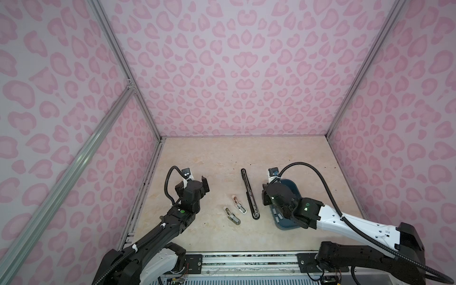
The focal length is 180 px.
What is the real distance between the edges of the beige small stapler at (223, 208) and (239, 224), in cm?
11.2
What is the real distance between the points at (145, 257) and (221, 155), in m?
0.74
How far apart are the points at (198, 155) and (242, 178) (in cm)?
32.3
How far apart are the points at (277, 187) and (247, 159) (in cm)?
54.7
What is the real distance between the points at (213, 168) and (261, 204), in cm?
35.5
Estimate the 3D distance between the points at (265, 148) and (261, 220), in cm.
47.6
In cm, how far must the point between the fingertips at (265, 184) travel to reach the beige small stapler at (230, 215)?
24.3
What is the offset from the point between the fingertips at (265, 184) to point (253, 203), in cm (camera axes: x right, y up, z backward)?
-4.1, -11.6, -11.4
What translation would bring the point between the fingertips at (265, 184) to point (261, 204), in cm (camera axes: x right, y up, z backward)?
0.3, -13.0, -13.7
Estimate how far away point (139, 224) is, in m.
0.86
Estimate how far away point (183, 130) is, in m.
1.23
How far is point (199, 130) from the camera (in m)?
1.24
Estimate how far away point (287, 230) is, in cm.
83.6
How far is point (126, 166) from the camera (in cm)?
93.3
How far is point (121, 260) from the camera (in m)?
0.41
